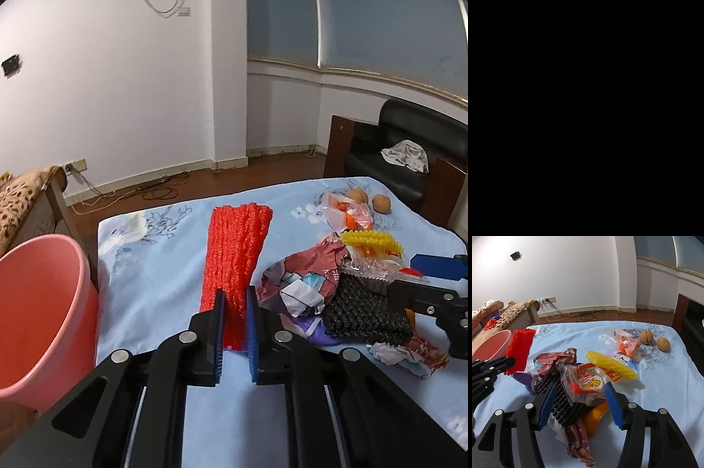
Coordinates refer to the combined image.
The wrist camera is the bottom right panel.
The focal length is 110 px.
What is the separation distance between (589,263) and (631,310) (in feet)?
3.11

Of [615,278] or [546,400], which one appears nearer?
[546,400]

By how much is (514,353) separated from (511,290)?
198.8 cm

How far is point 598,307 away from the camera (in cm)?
163.8

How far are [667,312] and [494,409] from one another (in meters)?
2.52

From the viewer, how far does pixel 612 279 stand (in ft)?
4.38

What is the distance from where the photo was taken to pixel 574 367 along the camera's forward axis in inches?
5.76

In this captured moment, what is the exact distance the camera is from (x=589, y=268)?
4.026ft

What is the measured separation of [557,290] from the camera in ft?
4.78

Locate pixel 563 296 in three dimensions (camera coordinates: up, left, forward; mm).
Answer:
(868, 374, 1528)

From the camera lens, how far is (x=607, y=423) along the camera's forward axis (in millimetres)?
134

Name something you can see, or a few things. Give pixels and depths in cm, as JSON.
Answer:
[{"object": "wrapper", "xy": [589, 382], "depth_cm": 12.9}]

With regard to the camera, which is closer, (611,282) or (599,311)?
(611,282)

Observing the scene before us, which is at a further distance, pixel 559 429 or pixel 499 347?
pixel 499 347

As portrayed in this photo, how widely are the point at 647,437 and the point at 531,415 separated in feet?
0.51

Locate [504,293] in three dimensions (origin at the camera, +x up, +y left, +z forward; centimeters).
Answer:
(108.2, 147.8, 133.9)

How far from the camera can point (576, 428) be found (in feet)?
0.37

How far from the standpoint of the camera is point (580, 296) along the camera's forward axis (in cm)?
153.1
